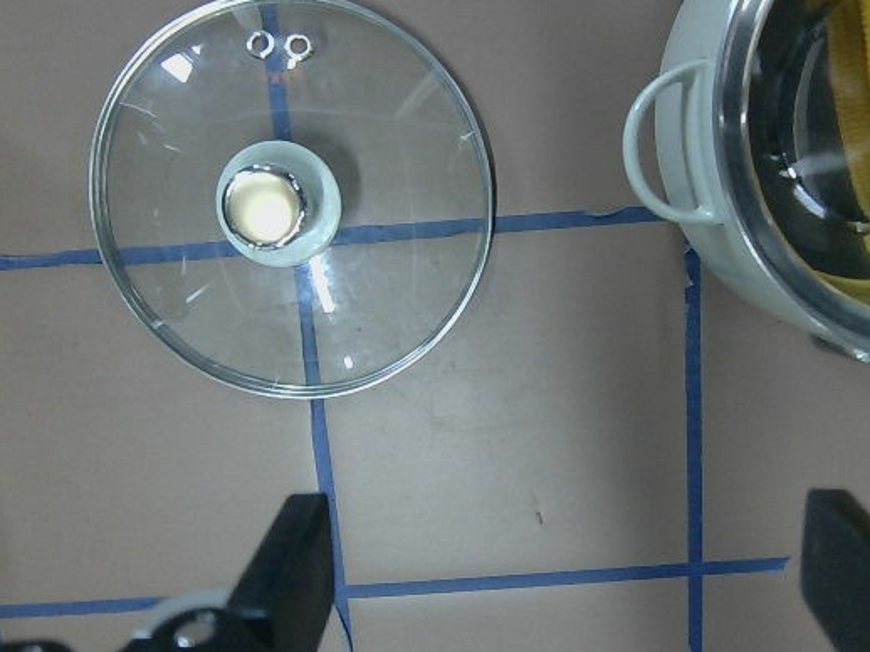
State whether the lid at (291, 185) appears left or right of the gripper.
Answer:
Should be left.
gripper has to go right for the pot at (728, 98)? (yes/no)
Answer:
Yes
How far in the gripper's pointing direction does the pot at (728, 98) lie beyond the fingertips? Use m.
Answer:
0.198 meters or so.
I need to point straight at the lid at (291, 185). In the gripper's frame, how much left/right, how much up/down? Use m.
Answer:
Move the gripper 0.130 meters to the left and 0.056 meters up.
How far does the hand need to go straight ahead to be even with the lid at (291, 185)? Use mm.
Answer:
Approximately 262 millimeters.
